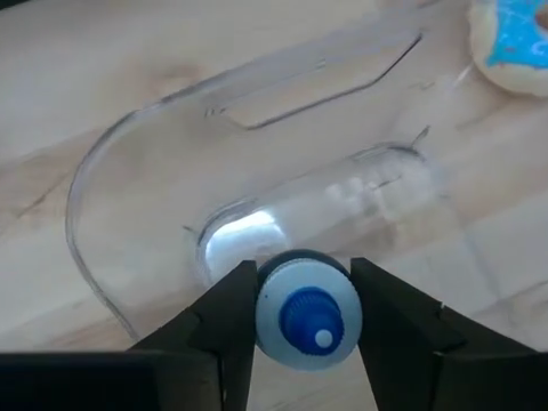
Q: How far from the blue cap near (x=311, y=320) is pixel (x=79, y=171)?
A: 7.0 inches
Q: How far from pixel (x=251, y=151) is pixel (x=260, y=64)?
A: 2.2 inches
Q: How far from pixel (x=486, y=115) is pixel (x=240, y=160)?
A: 5.9 inches
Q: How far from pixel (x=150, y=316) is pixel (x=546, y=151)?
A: 9.6 inches
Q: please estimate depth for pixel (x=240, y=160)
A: 8.3 inches
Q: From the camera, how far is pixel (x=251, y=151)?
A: 8.3 inches
